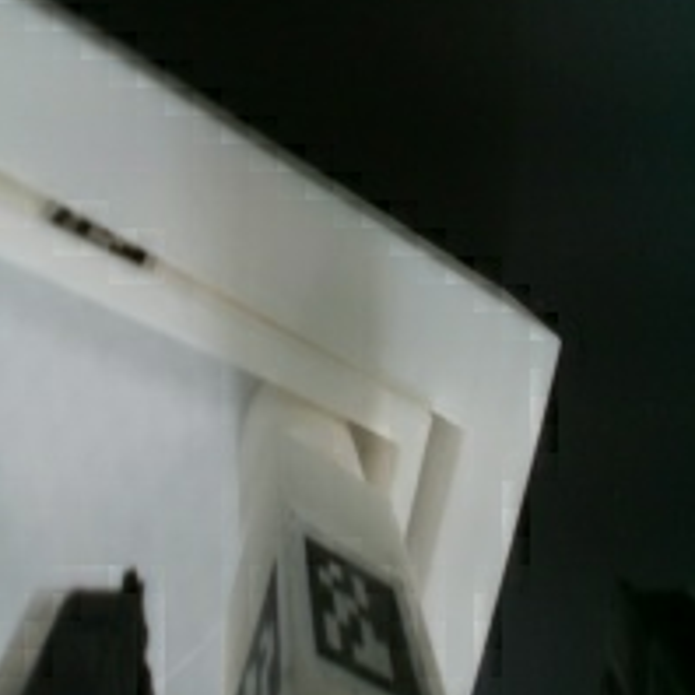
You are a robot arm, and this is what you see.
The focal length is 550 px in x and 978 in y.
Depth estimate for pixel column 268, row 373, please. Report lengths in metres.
0.132 m
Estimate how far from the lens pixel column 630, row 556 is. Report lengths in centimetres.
19.7 cm
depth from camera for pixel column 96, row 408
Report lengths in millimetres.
151 mm
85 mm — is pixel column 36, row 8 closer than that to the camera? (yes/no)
no
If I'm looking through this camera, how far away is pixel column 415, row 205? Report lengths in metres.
0.160 m
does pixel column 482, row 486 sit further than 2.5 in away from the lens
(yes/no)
yes
